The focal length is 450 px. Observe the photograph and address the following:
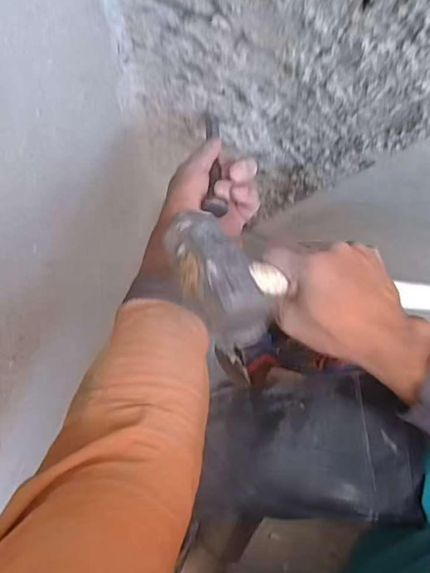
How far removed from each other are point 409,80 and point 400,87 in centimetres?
1.3

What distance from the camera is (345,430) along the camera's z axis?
1.248ft

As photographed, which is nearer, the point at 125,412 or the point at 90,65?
the point at 125,412

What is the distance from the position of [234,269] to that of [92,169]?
31.7cm

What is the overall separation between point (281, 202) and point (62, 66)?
1.717 ft

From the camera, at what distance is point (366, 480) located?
0.379m

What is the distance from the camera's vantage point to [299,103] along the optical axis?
463 millimetres

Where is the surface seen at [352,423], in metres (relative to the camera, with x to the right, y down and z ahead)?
(0.119, 0.119, 0.379)

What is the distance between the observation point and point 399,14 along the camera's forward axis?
287 mm

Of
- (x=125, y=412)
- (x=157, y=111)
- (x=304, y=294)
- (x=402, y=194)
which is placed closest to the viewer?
(x=125, y=412)

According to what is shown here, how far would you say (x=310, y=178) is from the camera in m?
0.631

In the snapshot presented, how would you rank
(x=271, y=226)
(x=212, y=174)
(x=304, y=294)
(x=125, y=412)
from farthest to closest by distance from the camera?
(x=271, y=226)
(x=212, y=174)
(x=304, y=294)
(x=125, y=412)

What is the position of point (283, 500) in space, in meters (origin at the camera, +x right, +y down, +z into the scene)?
(0.063, 0.197, 0.399)

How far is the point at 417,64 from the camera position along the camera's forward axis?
323 millimetres

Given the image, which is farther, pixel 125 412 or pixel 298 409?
pixel 298 409

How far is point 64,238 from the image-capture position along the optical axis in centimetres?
54.4

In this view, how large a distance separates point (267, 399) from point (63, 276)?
1.066 ft

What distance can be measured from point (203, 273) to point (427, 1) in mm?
198

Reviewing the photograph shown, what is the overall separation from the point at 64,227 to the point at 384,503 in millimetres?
435

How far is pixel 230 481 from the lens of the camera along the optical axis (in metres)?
0.405

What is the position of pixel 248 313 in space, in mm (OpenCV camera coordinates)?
(21, 18, 276)

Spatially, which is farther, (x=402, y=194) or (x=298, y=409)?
(x=402, y=194)

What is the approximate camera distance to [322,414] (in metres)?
0.387
